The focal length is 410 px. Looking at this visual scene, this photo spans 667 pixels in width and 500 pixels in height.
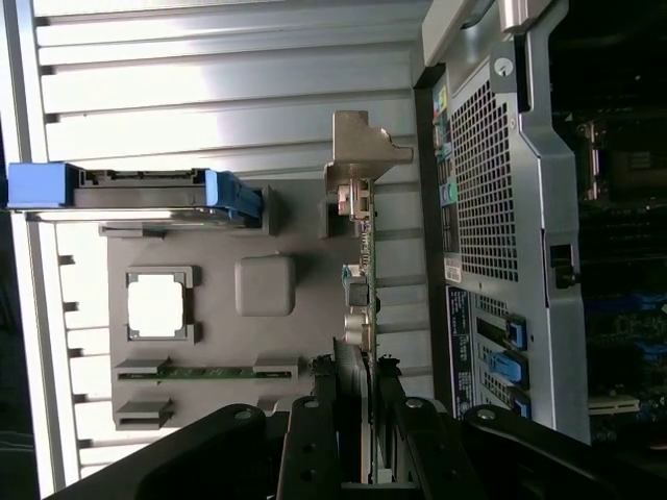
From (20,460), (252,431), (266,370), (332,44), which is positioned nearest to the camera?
(252,431)

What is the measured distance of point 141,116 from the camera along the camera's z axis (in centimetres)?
34.6

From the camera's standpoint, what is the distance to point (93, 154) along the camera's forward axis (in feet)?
1.138

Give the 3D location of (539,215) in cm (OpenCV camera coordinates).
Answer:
(9.3, -1.8, 18.3)

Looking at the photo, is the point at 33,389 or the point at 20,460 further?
the point at 20,460

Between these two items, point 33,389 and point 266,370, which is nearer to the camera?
point 266,370

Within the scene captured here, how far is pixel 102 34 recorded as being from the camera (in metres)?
0.343

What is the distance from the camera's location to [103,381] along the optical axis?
1.154ft

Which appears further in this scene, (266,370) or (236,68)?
(236,68)

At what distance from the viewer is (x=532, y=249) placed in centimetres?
19.2

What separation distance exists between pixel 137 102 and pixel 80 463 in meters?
0.316

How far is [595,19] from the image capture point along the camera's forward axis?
11.43 inches

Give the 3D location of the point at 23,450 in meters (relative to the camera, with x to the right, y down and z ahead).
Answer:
(-0.954, 0.604, 1.254)

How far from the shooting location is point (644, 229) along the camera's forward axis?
0.331 m

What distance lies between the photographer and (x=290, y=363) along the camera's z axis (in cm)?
32.9

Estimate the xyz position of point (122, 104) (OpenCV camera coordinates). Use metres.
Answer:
(-0.178, -0.128, 0.345)

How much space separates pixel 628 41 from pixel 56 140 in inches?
18.72

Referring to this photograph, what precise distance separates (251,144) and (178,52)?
0.099m

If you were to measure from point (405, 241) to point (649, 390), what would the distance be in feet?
0.781

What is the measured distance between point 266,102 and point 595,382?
1.185ft

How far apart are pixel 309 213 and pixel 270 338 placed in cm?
11.0

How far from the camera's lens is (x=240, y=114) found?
346 mm

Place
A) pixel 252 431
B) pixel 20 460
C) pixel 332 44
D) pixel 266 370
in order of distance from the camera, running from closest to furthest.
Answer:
pixel 252 431
pixel 266 370
pixel 332 44
pixel 20 460
